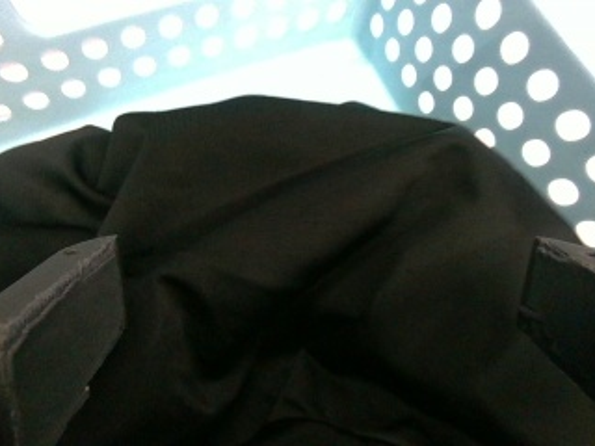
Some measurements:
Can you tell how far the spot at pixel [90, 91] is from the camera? Roughly 167 mm.
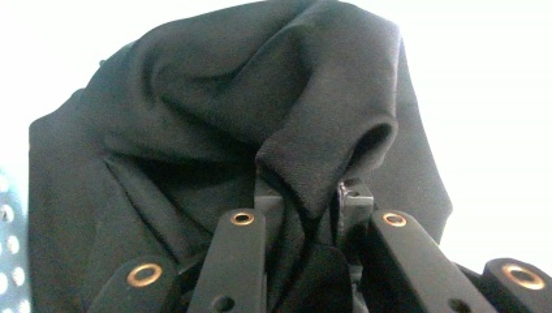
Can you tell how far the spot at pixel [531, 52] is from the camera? Roughly 403 mm.
